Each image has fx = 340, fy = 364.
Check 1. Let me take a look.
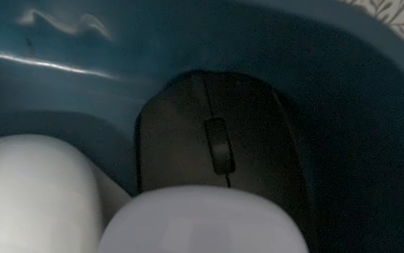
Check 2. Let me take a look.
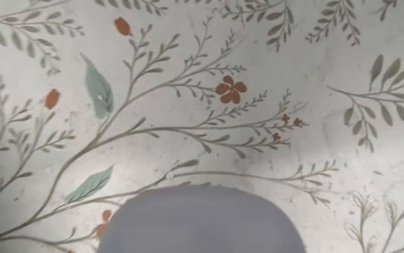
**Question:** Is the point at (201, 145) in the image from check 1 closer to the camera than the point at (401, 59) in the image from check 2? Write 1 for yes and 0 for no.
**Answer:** 1

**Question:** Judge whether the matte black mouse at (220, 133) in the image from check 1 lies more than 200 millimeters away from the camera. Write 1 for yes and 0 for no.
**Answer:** 0

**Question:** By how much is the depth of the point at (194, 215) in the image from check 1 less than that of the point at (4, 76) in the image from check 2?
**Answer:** 100 millimeters.

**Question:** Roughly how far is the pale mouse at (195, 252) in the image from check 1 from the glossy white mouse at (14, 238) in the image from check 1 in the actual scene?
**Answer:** 54 millimeters.

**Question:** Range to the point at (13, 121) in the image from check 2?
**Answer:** 183 millimeters.

